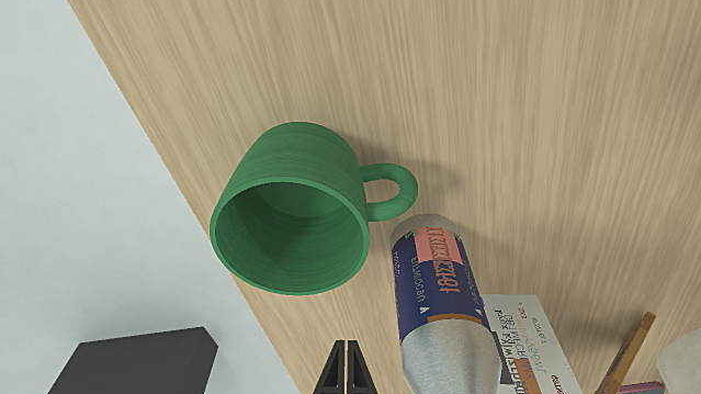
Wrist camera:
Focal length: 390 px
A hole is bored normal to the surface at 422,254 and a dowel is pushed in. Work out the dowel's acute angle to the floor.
Approximately 0 deg
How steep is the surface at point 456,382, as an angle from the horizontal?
Approximately 67 deg
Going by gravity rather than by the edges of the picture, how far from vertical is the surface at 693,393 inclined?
Approximately 4 deg
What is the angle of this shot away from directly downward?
Approximately 36 deg
